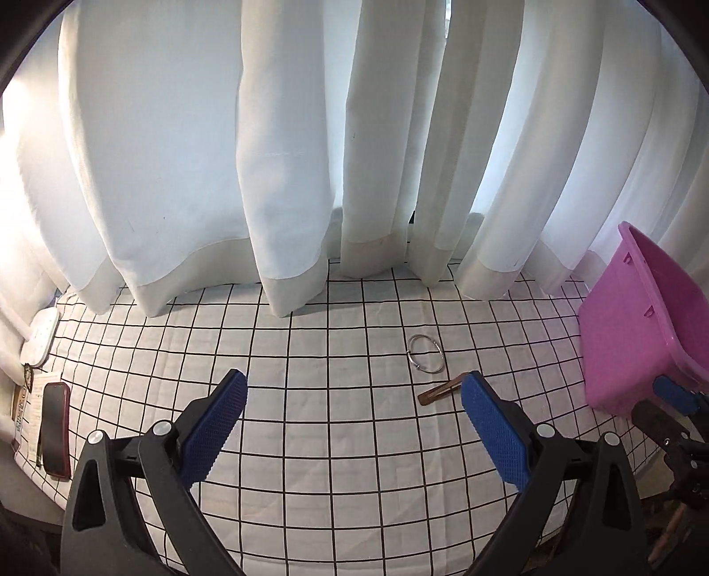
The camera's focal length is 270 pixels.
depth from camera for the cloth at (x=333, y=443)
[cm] 24.6 cm
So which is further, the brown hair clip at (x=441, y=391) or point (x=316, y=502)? the brown hair clip at (x=441, y=391)
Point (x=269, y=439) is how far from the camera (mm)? 243 mm
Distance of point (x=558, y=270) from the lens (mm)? 344 mm
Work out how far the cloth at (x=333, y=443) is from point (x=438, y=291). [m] 0.248 m
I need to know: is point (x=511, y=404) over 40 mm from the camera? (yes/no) yes
